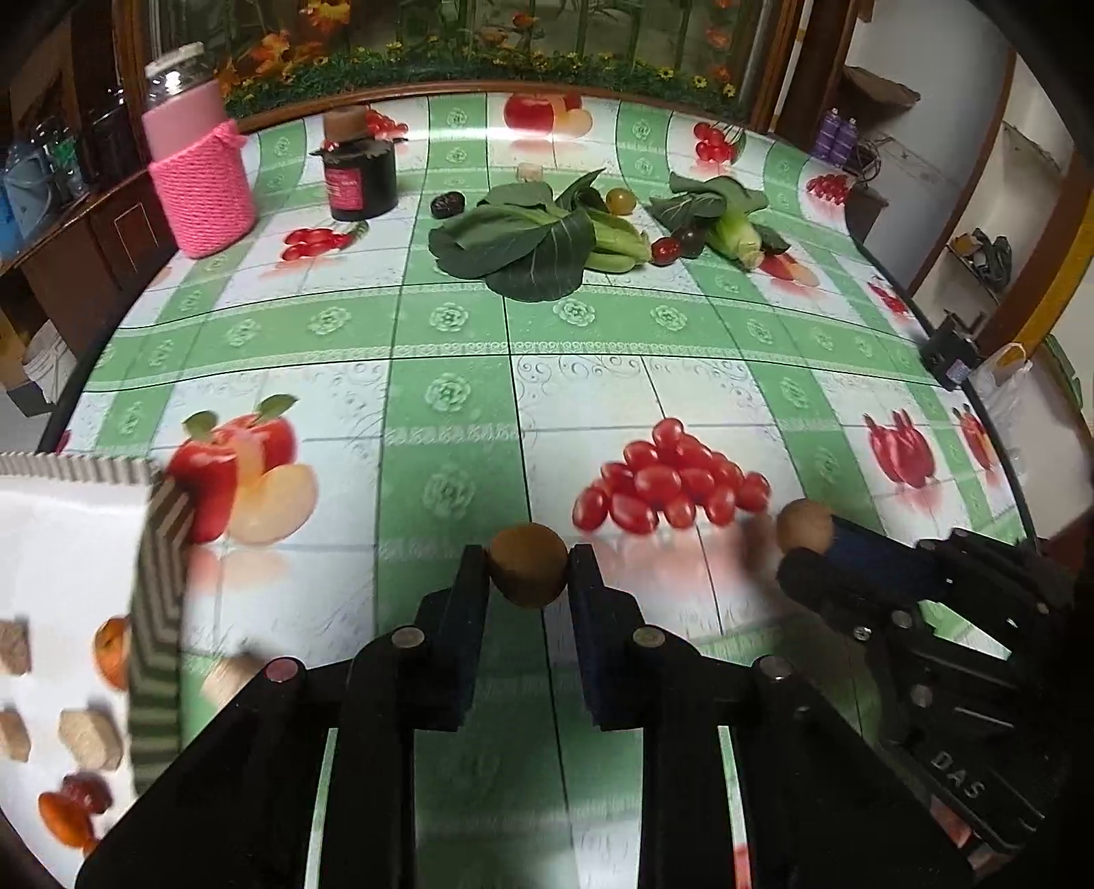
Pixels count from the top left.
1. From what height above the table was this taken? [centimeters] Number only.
14.6
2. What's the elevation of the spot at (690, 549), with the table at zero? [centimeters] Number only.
0.0
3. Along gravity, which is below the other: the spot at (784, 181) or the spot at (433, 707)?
spot at (784, 181)
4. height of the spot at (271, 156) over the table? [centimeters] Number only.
2.9
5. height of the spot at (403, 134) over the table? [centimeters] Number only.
2.9
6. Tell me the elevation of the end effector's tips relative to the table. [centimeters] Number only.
1.8
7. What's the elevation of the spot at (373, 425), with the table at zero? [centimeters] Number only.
0.0
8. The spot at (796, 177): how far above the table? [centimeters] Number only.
5.0
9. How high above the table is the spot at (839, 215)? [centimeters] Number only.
2.5
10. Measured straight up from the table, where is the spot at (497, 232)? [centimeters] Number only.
2.1
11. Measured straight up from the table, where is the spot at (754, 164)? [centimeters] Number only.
4.5
